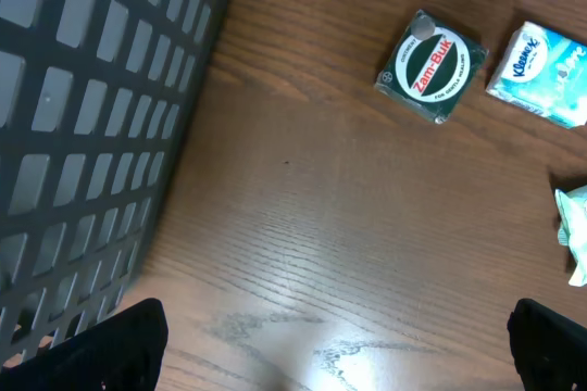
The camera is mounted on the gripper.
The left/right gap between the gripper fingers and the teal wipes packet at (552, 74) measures 6.3 in to the right.
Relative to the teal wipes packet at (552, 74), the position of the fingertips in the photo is lower.
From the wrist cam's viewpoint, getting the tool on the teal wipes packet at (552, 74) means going up.
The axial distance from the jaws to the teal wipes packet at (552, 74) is 7.9 in.
